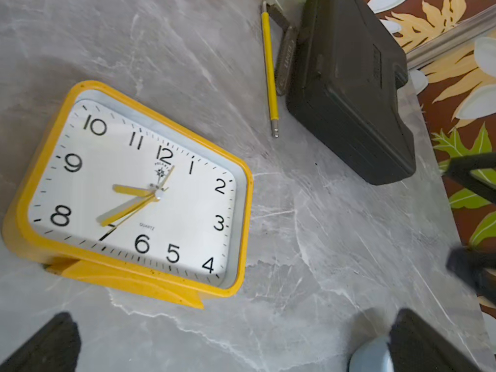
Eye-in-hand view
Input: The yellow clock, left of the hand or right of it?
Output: I'm going with left.
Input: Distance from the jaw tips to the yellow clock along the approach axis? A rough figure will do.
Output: About 11 cm along the axis.
